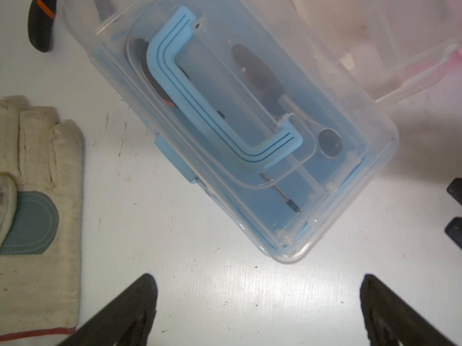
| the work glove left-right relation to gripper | left |
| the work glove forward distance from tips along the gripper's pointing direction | 134 millimeters |
